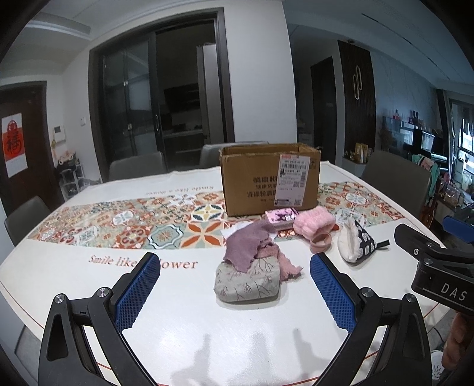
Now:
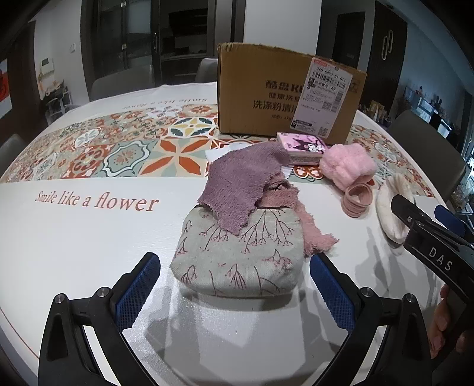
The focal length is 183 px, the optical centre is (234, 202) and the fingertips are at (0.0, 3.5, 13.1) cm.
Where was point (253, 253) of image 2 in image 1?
[254, 278]
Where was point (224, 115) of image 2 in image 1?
[229, 205]
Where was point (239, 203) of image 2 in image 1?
[245, 257]
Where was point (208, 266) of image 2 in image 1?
[233, 286]
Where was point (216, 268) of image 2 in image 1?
[237, 286]
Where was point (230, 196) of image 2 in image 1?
[240, 254]
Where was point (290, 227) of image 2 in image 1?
[272, 265]
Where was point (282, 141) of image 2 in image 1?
[268, 217]
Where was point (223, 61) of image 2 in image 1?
[224, 169]
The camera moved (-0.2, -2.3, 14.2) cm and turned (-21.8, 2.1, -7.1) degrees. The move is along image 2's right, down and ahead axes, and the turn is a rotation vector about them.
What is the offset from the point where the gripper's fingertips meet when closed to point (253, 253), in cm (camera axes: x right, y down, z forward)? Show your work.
Match in image 1: (254, 278)
Lens distortion: too large to triangulate
Depth by eye ≈ 11.9 cm
Right of the camera ≈ 1.2 cm
Down from the camera ≈ 3.5 cm
Offset = (right, down, depth) - fingertips = (1.2, 3.5, 11.9) - (0.0, 3.5, 13.1) = (1.2, 0.0, -1.2) cm
If I closed now, would that point be between the fingertips? yes
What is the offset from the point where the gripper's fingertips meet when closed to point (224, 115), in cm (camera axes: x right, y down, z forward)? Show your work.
Match in image 1: (229, 205)
Lens distortion: too large to triangulate
Depth by eye ≈ 25.8 cm
Right of the camera ≈ -1.5 cm
Down from the camera ≈ -13.2 cm
Offset = (right, down, depth) - fingertips = (-1.5, -13.2, 25.8) - (0.0, 3.5, 13.1) = (-1.5, -16.7, 12.7) cm
If I closed now, would that point be between the fingertips? no
